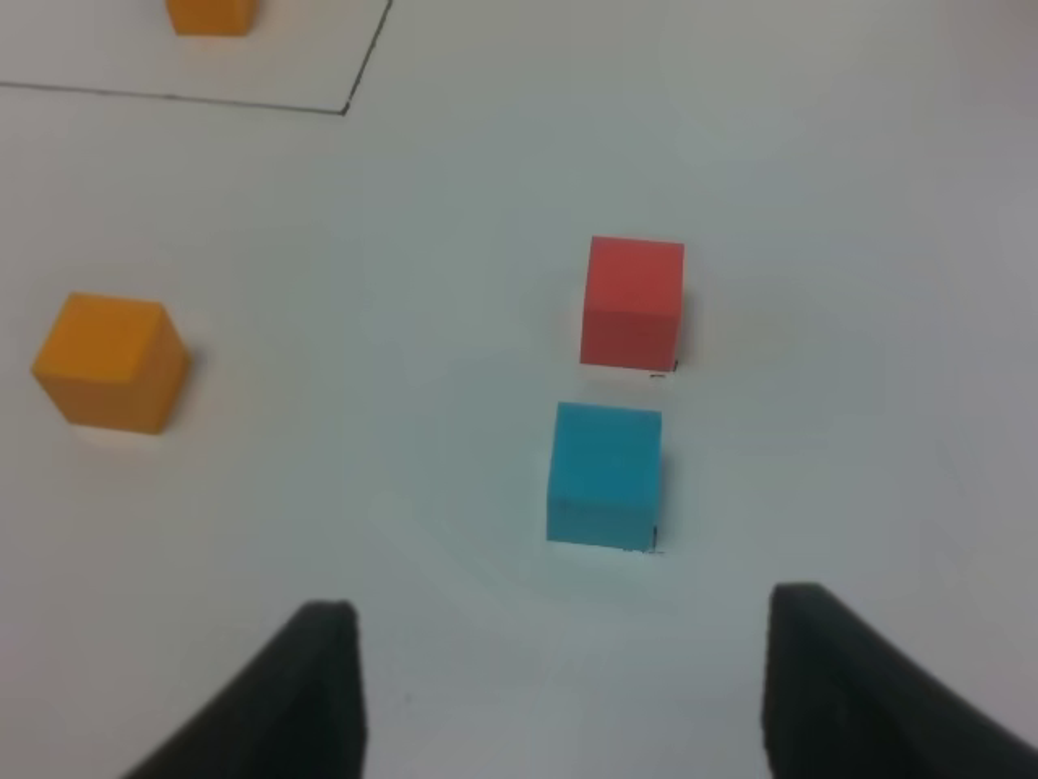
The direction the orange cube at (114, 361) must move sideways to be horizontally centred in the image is right.
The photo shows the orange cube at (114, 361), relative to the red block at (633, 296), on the left.
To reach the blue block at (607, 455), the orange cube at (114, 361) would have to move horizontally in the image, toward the right.
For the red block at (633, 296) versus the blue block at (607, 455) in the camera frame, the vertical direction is up.
